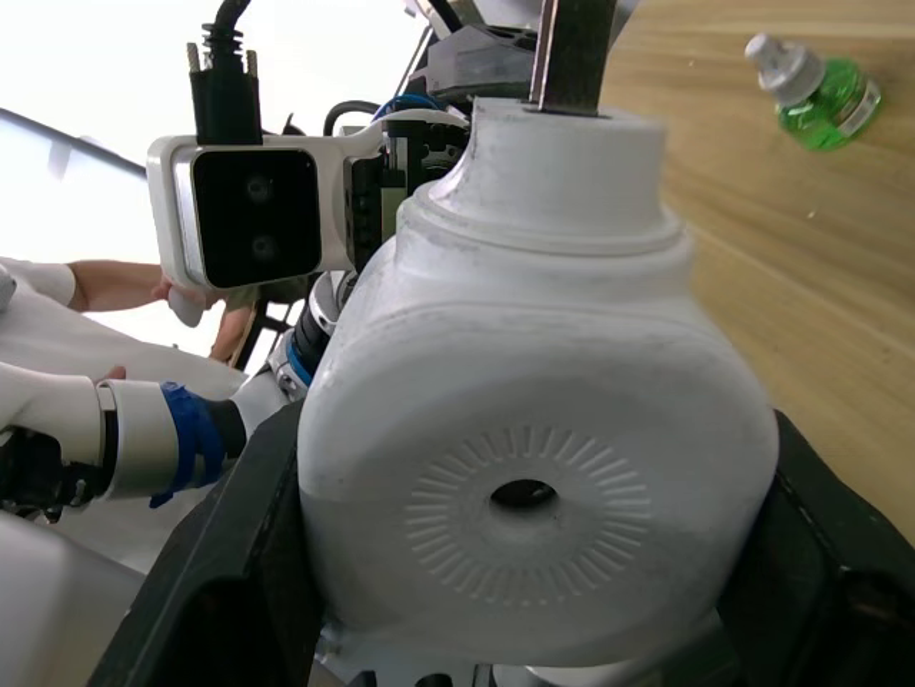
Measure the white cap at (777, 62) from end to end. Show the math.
Actual size ≈ 4.8 cm
Endpoints: (750, 40), (813, 92)
Size in pixels = √((813 - 750)² + (92 - 40)²) = 82 px
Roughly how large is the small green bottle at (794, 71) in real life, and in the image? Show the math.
Actual size ≈ 8.3 cm
Endpoints: (757, 34), (856, 133)
Size in pixels = √((856 - 757)² + (133 - 34)²) = 140 px
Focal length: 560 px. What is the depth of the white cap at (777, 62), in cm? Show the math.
Depth = focal length · actual size / size in pixels = 560 · 4.8 / 82 = 32.8 cm
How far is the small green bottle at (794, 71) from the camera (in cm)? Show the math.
Depth = focal length · actual size / size in pixels = 560 · 8.3 / 140 = 33.2 cm
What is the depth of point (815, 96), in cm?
32.1
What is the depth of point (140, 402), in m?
0.302
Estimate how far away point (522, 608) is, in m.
0.075
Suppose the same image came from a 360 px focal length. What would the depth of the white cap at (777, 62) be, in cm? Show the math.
Depth = focal length · actual size / size in pixels = 360 · 4.8 / 82 = 21.1 cm
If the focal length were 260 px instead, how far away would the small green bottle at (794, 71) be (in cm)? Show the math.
Depth = focal length · actual size / size in pixels = 260 · 8.3 / 140 = 15.4 cm
